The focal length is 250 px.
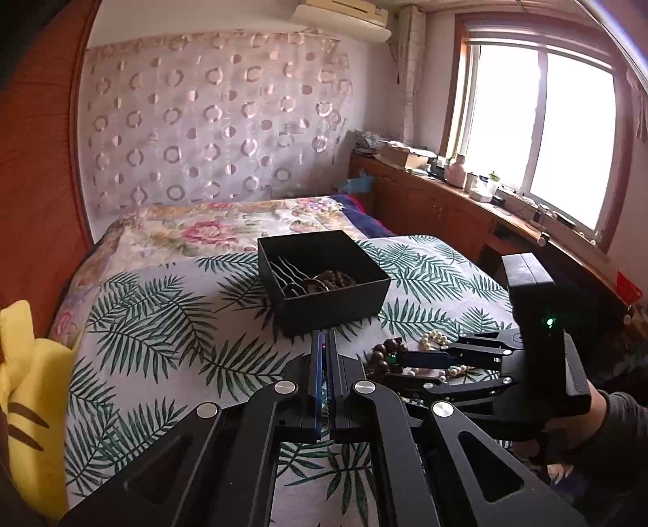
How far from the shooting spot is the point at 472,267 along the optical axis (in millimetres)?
447

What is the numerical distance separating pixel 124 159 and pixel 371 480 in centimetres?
225.0

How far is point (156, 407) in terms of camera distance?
0.540ft

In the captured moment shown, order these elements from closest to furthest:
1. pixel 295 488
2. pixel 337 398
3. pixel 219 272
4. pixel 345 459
pixel 337 398
pixel 295 488
pixel 345 459
pixel 219 272

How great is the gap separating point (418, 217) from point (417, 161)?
455 mm

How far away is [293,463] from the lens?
153 mm

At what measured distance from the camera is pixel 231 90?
142.7cm

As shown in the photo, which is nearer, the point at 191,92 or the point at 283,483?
the point at 283,483

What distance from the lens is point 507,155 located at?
1300mm

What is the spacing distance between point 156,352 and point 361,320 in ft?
0.794

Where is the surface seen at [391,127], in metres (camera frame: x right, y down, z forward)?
(0.638, -1.396, 1.993)

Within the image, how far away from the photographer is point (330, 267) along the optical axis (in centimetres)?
37.4

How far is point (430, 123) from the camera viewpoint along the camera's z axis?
1.724 meters

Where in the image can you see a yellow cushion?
[28, 397]

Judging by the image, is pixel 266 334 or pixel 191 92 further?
pixel 191 92

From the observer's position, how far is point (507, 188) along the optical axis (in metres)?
1.335

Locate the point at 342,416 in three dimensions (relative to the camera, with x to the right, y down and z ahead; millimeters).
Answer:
(6, 44, 69)

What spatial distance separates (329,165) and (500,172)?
1.486 meters
